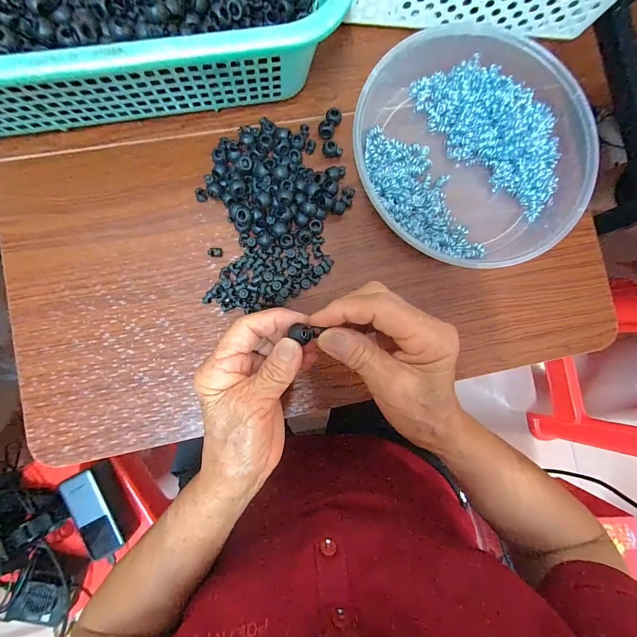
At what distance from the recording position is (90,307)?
11.35 inches

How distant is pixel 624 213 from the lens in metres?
0.42

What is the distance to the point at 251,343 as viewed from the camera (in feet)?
0.70

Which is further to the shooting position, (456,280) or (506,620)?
(456,280)

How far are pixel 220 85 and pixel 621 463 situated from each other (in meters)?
1.65

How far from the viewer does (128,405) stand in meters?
0.29

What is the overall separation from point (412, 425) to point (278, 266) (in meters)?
0.18

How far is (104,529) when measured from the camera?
0.48m

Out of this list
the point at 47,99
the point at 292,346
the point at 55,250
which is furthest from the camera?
the point at 55,250

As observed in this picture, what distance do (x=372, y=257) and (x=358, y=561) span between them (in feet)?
0.84

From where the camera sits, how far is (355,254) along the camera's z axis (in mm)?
313

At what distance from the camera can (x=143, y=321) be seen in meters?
0.29

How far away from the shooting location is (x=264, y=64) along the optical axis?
0.26 metres

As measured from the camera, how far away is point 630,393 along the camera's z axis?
978mm

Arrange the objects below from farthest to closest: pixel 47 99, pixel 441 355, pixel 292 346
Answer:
pixel 47 99 → pixel 292 346 → pixel 441 355

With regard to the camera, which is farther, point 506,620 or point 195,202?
point 195,202

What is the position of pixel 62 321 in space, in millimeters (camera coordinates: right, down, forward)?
(-234, 3, 288)

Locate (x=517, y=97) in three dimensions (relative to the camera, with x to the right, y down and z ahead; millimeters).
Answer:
(199, -221, 315)

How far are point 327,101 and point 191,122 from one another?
137 mm

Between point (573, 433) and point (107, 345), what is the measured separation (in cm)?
99.5

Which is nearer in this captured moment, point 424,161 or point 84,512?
point 424,161

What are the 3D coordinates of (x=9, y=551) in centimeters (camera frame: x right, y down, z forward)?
(-43.3, 32.7, 44.2)

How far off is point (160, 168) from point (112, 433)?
9.88 inches
